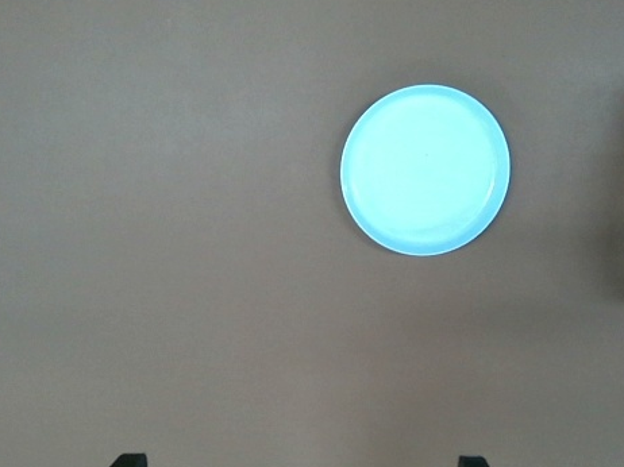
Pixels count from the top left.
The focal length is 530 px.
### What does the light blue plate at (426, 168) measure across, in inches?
Something like 7.2 inches.

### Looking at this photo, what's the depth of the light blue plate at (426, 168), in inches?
It's roughly 23.0 inches from the lens.

